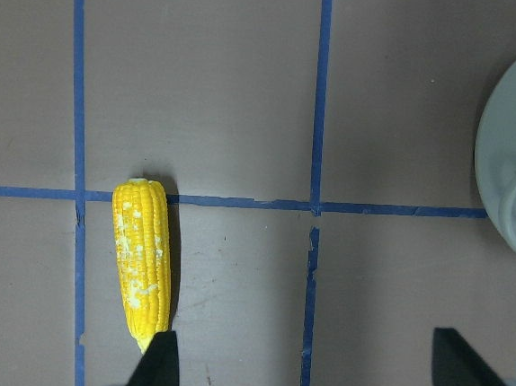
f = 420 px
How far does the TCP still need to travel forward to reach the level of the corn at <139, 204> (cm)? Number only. 22.2
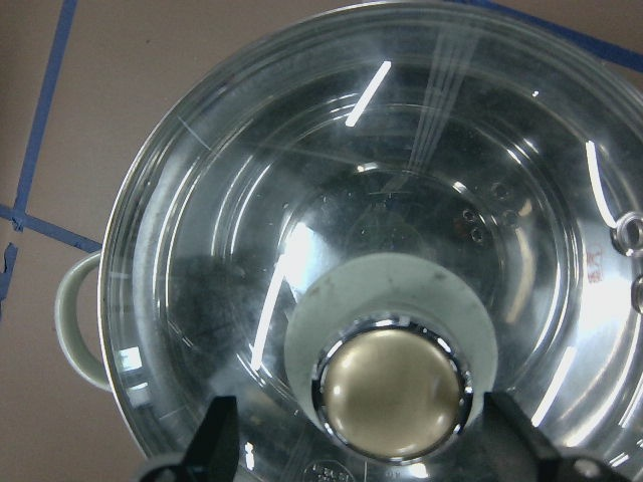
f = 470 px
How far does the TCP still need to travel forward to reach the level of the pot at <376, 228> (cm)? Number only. 7.4
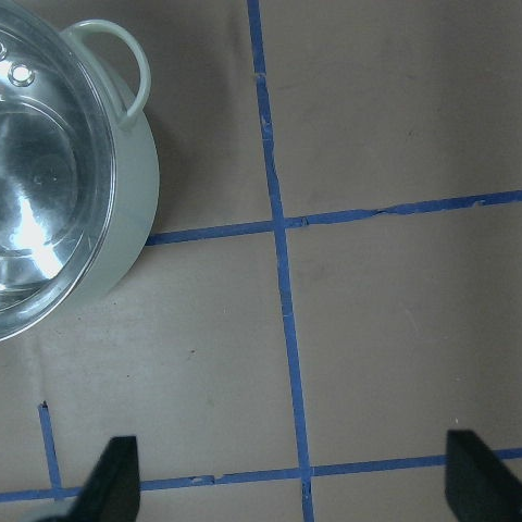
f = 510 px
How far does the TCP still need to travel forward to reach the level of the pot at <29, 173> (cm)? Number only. 27.0
